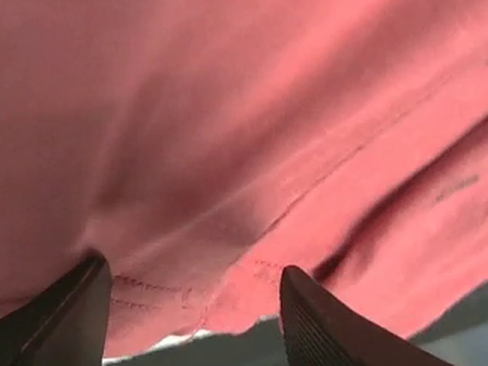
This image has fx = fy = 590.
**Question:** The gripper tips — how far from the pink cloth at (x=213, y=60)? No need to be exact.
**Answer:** 6 cm.

